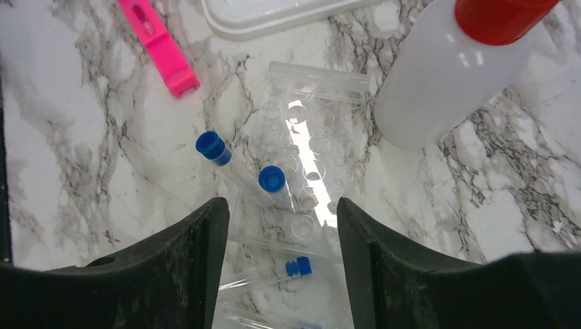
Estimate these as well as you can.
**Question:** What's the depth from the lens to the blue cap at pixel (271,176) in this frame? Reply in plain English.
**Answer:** Approximately 5.7 inches.

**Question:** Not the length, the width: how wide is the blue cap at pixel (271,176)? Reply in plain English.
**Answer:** Somewhere near 0.5 inches.

